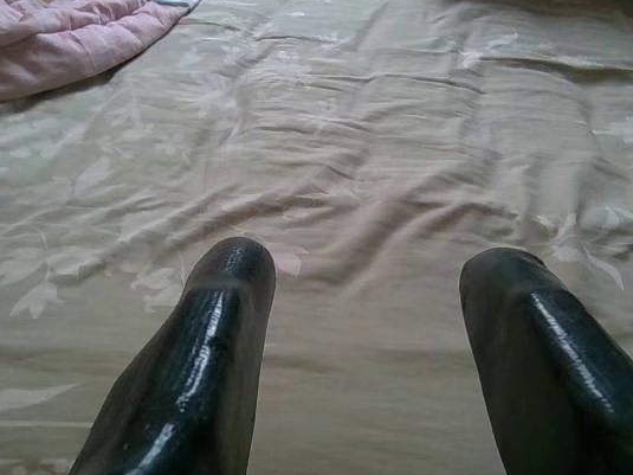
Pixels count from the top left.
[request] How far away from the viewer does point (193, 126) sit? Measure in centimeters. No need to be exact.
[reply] Approximately 50cm
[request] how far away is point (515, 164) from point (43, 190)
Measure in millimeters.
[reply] Approximately 454mm
